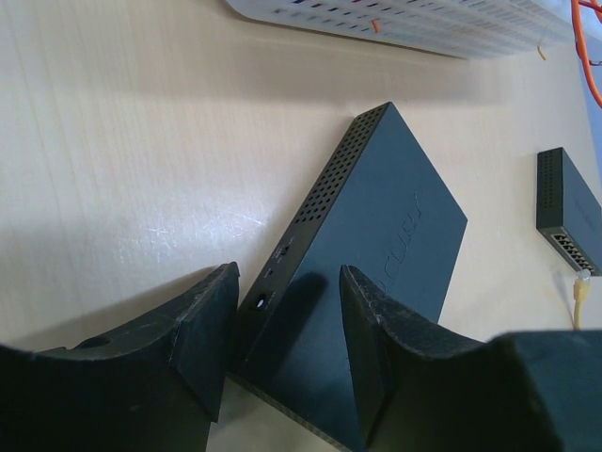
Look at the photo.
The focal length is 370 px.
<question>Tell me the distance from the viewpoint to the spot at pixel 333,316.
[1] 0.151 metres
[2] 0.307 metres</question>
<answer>[1]</answer>
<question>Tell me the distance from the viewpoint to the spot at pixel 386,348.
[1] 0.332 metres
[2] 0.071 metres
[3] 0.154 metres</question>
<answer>[2]</answer>
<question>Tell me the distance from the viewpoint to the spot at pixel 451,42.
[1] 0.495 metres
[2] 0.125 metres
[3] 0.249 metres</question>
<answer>[3]</answer>
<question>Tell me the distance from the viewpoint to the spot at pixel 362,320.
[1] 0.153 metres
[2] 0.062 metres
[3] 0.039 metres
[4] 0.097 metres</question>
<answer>[4]</answer>
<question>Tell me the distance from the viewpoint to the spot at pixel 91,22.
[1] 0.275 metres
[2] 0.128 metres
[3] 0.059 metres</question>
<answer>[2]</answer>
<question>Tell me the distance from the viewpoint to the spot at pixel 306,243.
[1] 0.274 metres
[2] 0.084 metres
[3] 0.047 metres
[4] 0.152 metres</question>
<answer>[4]</answer>
